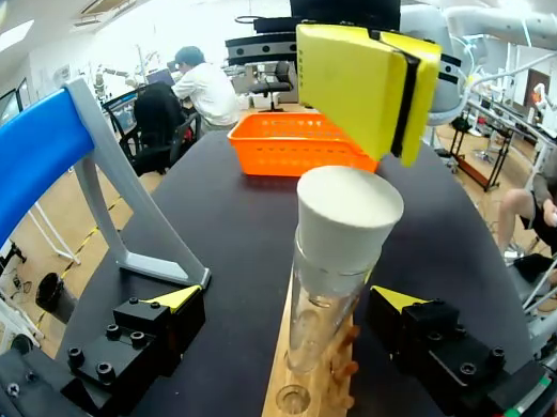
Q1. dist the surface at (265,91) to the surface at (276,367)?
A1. 281.1 centimetres

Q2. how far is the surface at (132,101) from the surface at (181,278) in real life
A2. 313.9 centimetres

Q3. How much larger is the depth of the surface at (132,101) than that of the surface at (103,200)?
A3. 209.5 centimetres

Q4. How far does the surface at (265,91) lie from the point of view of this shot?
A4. 250.2 centimetres

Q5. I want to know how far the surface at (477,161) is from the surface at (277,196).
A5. 303.1 centimetres

